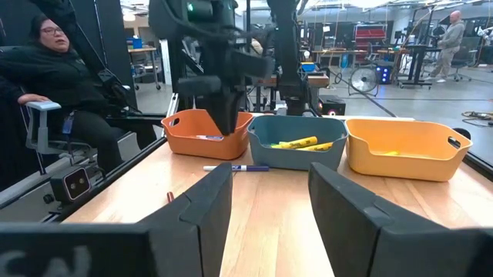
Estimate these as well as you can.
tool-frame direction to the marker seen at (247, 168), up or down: down
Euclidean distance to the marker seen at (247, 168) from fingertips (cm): 42
